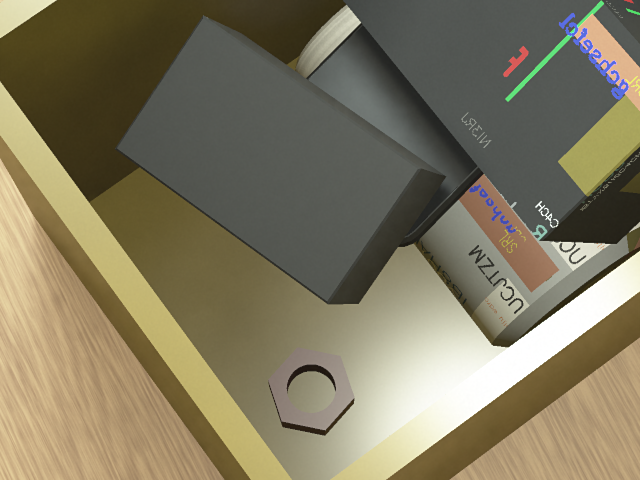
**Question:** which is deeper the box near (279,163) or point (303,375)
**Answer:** point (303,375)

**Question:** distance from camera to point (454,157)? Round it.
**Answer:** 69 cm

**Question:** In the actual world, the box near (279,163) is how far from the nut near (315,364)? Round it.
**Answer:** 17 cm

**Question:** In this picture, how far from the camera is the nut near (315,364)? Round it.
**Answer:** 80 cm

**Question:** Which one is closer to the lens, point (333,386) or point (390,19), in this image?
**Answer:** point (390,19)

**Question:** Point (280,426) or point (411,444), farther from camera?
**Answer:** point (280,426)

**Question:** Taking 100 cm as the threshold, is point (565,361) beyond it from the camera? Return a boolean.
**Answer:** false

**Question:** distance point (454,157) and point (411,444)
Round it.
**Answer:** 14 cm

